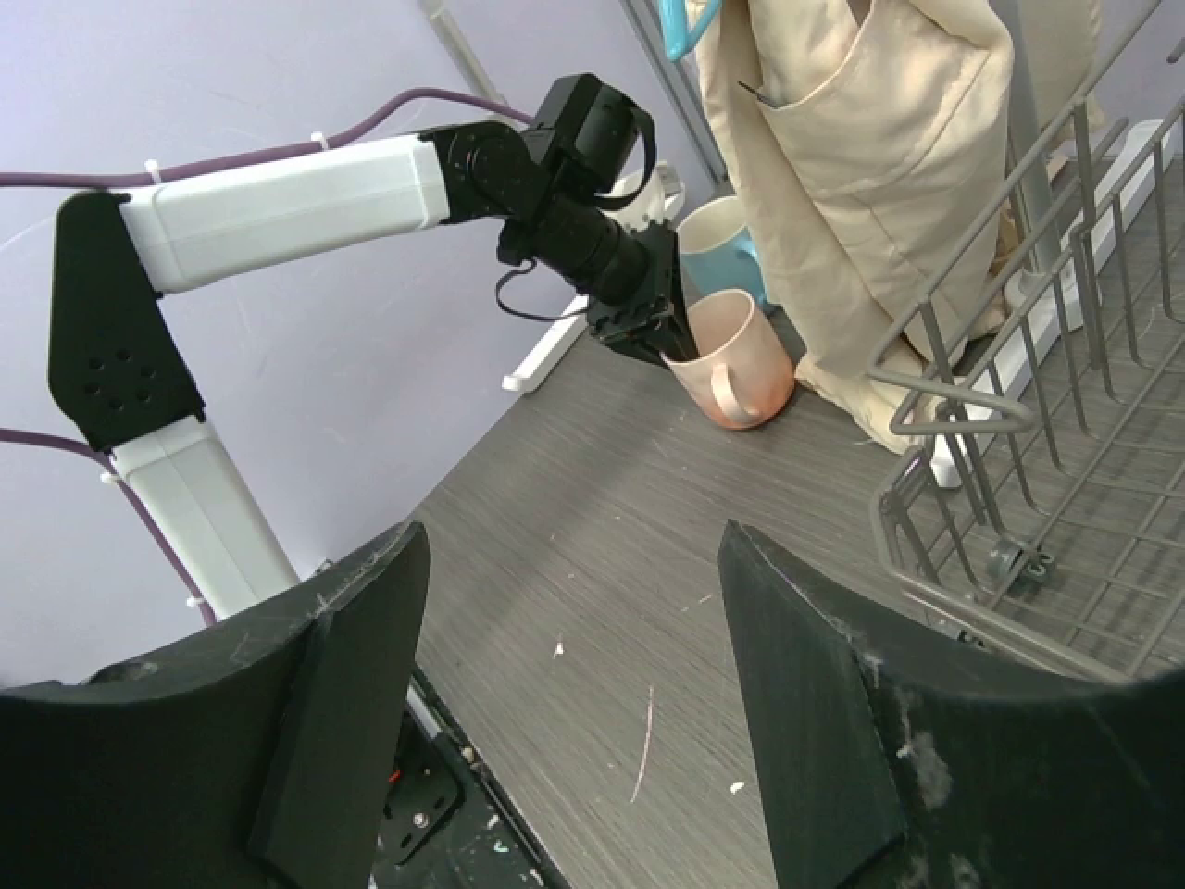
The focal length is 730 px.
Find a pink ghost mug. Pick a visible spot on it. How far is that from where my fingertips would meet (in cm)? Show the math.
Where the fingertips would meet: at (571, 540), depth ≈ 14.9 cm
Pink ghost mug: at (737, 380), depth ≈ 57.3 cm
Ahead = object depth - fingertip depth = 57.3 - 14.9 = 42.4 cm
Right of the fingertips ≈ 12.4 cm
Down from the fingertips ≈ -7.5 cm
Straight-line distance = sqrt(ahead^2 + right^2 + down^2) = sqrt(42.4^2 + 12.4^2 + (-7.5)^2) = 44.8 cm
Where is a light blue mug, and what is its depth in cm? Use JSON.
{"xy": [717, 250], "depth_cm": 65.2}
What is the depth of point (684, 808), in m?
0.446
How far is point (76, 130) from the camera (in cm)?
59.6
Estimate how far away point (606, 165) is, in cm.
51.2
